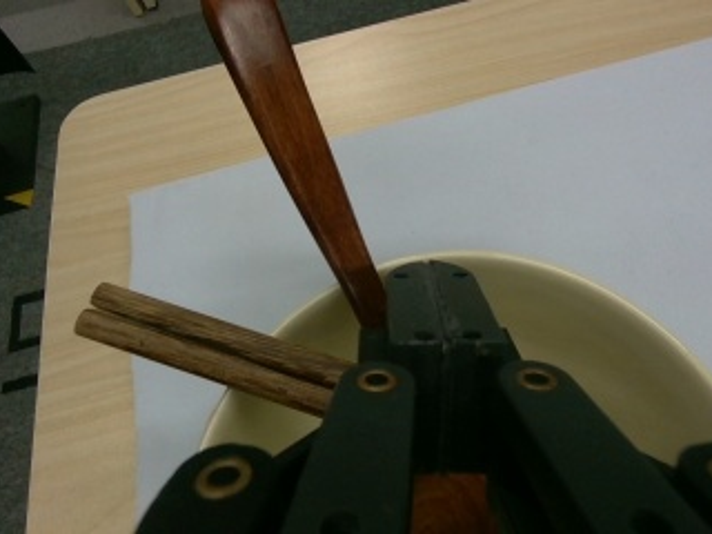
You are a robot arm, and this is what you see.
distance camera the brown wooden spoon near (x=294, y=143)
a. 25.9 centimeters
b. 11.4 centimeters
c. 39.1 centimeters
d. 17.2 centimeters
b

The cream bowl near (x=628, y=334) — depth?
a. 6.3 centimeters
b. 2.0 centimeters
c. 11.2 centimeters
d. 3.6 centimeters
c

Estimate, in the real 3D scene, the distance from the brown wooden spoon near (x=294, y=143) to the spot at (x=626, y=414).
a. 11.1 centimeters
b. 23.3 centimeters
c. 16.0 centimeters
a

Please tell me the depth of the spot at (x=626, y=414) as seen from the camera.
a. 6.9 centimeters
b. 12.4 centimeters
b

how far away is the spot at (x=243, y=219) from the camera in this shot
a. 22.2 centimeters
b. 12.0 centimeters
a

